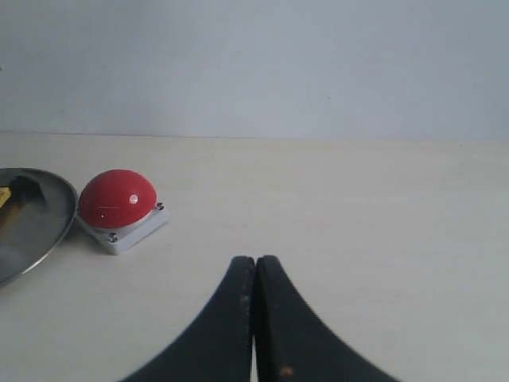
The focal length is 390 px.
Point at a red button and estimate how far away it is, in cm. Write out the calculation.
Location: (117, 198)
Edges: (79, 198), (156, 198)
Size in the image = 156 - 79 = 77 px
Real size ~ 8.9 cm
Distance = focal length * real size / size in the image = 390 * 8.9 / 77 = 45.1 cm
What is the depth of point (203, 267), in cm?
45.3
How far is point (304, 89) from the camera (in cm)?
64.2
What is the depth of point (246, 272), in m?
0.103
